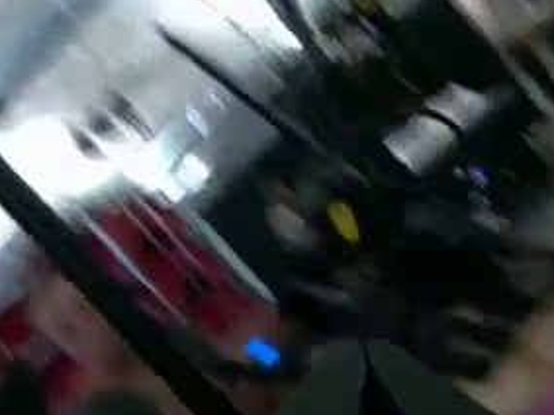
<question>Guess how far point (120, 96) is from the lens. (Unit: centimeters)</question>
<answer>362 cm</answer>
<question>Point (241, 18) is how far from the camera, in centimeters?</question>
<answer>359 cm</answer>
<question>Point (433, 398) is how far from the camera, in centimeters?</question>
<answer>8 cm</answer>
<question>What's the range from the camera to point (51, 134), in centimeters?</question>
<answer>352 cm</answer>
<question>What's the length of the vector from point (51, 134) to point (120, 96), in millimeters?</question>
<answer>417 mm</answer>
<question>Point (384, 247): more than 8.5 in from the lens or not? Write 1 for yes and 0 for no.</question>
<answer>1</answer>
